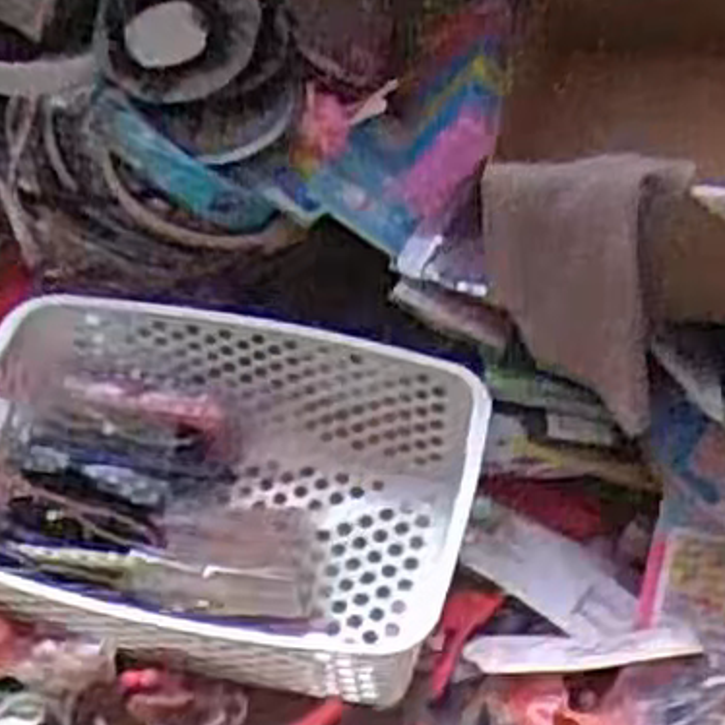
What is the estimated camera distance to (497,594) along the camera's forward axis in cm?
80.2

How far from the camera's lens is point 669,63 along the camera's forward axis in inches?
38.39

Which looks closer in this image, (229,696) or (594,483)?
(229,696)

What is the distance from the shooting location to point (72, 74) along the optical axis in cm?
85.4

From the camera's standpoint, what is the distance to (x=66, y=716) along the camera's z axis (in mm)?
729

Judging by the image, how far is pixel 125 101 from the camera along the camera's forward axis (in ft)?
2.61

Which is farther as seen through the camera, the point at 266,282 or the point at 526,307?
the point at 266,282

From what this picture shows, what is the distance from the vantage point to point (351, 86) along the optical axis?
0.88m

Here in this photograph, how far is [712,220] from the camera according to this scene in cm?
68.0

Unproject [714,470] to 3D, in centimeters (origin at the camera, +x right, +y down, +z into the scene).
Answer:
(20.0, 6.1, 76.3)

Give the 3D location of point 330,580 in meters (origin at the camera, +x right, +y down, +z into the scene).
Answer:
(-0.019, 0.130, 0.796)

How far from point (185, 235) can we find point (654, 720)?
1.342ft

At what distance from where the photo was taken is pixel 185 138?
2.636ft

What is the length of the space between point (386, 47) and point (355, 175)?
4.44 inches

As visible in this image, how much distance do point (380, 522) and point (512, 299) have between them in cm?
17.2

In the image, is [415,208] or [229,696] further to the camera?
[415,208]

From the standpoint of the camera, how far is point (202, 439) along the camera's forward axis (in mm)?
821

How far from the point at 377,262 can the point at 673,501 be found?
0.24m

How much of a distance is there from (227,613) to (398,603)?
10.7 centimetres

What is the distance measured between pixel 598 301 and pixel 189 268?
0.966 ft

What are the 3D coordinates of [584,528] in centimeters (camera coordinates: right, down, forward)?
(13.6, 10.2, 82.2)
